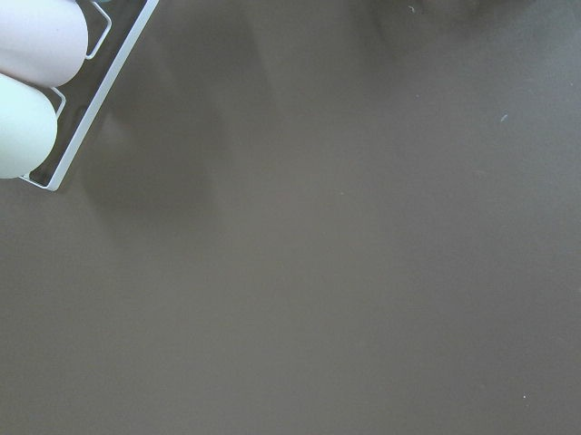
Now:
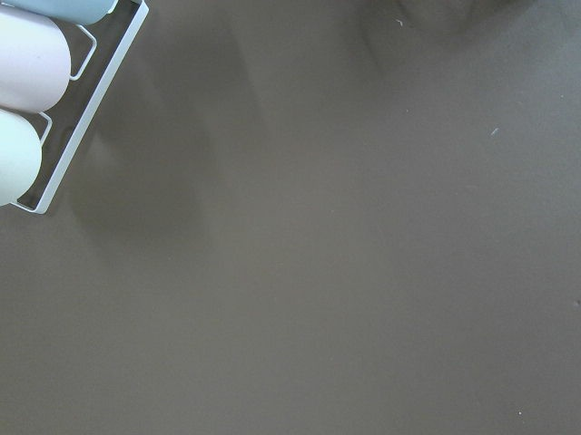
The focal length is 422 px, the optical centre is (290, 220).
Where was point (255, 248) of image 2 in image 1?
[264, 228]
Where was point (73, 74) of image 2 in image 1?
[88, 53]
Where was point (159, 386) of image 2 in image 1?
[166, 362]
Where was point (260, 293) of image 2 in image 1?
[268, 272]
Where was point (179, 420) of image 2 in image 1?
[185, 397]
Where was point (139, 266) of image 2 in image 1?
[149, 244]
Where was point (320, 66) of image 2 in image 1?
[331, 50]
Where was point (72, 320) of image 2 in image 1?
[81, 296]
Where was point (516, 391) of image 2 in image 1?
[520, 374]
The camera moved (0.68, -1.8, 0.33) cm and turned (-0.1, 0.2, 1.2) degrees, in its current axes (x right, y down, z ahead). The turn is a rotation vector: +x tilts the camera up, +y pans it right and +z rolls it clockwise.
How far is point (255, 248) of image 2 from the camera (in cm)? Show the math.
Match in image 1: (264, 228)
Lens distortion: small
Without the rotation = (264, 228) rotated by (0.1, -0.2, -1.2) degrees = (263, 228)
Shift in y = 228 − 248 = -20 px
Pixels from centre = 228 − 220 = 8 px
Depth = (focal length × move down − pixels from centre × move ahead) / shift = (422 × (-1.8) − 8 × 0.33) / (-20) = (-759.6 − 2.64) / (-20) = -762.24 / (-20) = 38.1 cm
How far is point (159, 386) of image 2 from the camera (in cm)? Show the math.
Match in image 1: (166, 362)
Lens distortion: small
Without the rotation = (166, 362) rotated by (0.1, -0.2, -1.2) degrees = (167, 364)
Shift in y = 364 − 386 = -22 px
Pixels from centre = 364 − 220 = 144 px
Depth = (focal length × move down − pixels from centre × move ahead) / shift = (422 × (-1.8) − 144 × 0.33) / (-22) = (-759.6 − 47.52) / (-22) = -807.12 / (-22) = 36.7 cm
